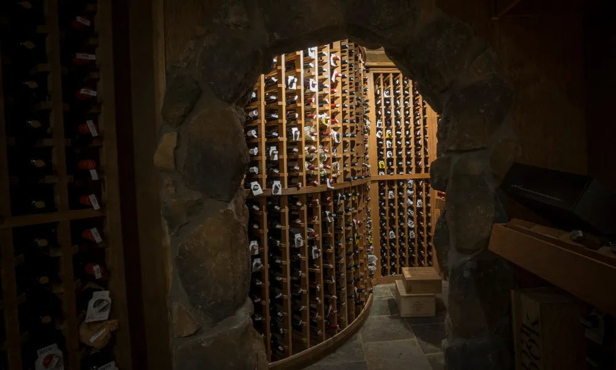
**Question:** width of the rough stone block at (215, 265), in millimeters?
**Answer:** 304

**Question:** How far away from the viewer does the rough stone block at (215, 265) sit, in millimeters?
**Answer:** 1684

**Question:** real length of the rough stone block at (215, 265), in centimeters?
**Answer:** 55.9

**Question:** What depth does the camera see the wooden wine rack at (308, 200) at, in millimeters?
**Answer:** 3114

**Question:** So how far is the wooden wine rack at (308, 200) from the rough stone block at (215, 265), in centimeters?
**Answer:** 149.3

